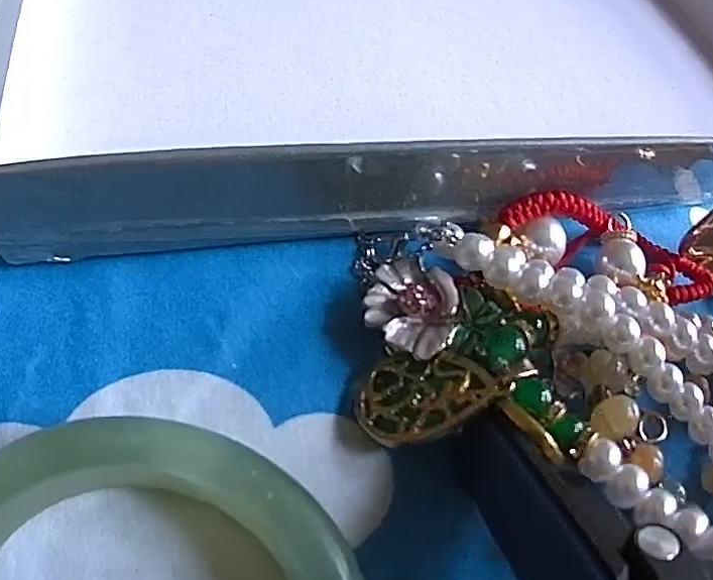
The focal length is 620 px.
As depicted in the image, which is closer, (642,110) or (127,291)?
(127,291)

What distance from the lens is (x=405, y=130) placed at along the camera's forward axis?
0.166 meters

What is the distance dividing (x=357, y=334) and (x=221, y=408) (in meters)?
0.033

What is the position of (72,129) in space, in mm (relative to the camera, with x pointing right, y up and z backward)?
(-72, 41, -143)

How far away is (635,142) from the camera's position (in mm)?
137

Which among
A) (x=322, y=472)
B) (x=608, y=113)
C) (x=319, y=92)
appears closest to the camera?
(x=322, y=472)

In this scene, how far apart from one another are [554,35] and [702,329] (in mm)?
132

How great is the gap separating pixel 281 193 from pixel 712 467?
0.393 feet

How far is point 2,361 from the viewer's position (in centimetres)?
11.1

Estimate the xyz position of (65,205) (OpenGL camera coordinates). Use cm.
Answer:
(-5.5, 1.6, -10.8)

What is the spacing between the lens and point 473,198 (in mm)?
138

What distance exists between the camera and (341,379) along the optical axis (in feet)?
0.415

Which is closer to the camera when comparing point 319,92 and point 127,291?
point 127,291

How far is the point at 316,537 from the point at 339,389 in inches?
1.41

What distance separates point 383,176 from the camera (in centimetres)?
12.4

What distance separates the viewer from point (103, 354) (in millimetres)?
118

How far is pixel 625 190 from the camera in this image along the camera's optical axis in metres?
0.153

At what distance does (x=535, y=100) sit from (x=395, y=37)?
0.049 m

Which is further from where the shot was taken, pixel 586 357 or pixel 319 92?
pixel 319 92

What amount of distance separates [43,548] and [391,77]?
6.02 inches

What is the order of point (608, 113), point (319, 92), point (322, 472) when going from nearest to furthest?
point (322, 472) < point (319, 92) < point (608, 113)

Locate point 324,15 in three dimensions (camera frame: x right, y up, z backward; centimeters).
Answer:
(-0.7, 8.9, -18.9)

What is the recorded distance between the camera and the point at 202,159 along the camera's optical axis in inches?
4.25
